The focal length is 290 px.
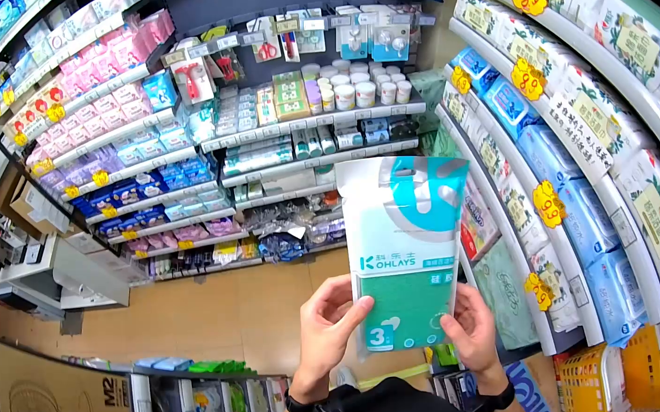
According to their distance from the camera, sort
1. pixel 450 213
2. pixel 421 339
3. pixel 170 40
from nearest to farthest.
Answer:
pixel 450 213, pixel 421 339, pixel 170 40

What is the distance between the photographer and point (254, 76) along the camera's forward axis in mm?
1093

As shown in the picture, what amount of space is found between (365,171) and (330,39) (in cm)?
90.4

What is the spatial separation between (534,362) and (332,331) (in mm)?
791

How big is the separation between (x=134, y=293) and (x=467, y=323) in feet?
7.267

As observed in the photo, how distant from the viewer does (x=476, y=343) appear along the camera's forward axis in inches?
12.45

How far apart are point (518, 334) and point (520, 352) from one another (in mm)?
142

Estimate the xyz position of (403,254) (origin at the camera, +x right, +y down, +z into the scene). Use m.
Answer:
(0.084, 0.055, 0.319)

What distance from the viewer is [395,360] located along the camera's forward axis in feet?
4.679

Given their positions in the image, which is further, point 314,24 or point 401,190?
point 314,24

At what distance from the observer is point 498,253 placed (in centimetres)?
76.9

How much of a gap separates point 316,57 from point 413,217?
1013 mm

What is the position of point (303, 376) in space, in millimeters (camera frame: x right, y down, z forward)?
(-36, 223, 331)

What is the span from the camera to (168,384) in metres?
0.511

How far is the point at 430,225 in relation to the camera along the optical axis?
1.017ft

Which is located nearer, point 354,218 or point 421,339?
point 354,218

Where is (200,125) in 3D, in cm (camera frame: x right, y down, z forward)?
(-49.6, -31.4, 100.5)

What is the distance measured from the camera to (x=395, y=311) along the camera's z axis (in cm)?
34.1

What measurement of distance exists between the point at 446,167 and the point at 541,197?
406mm

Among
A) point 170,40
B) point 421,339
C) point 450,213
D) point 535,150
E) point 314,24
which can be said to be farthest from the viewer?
point 170,40

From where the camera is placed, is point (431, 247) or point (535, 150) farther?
point (535, 150)

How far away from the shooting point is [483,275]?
86.6 cm

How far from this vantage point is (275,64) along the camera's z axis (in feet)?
3.480
